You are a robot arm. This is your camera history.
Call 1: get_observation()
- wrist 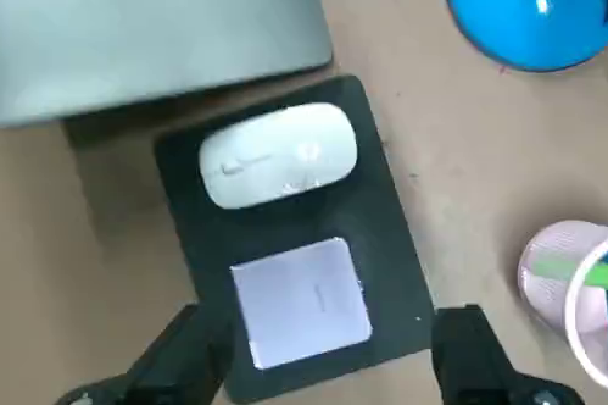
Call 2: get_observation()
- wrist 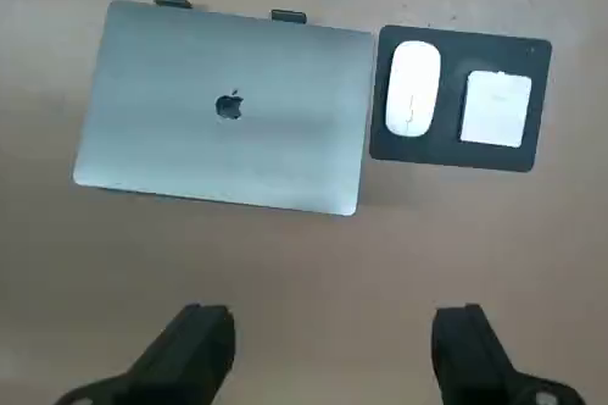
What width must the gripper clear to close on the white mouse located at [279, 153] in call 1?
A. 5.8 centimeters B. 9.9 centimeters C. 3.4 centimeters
A
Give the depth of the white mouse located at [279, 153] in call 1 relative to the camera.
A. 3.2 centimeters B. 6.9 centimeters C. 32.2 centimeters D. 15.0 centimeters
C
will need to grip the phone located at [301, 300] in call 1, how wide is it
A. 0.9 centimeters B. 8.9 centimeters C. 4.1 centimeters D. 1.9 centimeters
B
